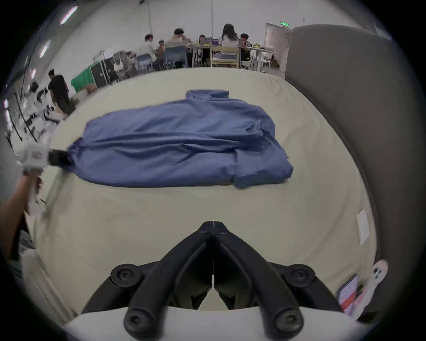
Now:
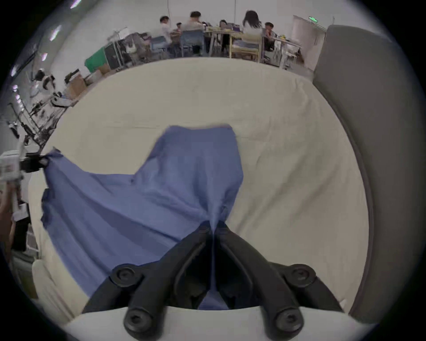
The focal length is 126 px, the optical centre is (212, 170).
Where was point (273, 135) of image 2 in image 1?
[257, 103]
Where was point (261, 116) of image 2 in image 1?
[246, 95]
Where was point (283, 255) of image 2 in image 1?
[287, 158]
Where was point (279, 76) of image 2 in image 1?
[256, 75]
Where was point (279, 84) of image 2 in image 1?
[257, 79]
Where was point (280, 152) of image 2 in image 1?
[264, 110]
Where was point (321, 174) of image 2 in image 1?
[296, 121]
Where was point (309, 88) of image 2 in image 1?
[281, 81]
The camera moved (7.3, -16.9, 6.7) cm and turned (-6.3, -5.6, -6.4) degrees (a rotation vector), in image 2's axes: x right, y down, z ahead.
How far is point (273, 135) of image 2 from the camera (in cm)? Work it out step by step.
Same point in image 1: (257, 103)
Lens distortion: too large to triangulate
Estimated depth ≈ 26.8 cm
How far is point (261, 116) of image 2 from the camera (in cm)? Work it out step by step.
Same point in image 1: (246, 95)
Lens distortion: too large to triangulate
Estimated depth ≈ 30.1 cm
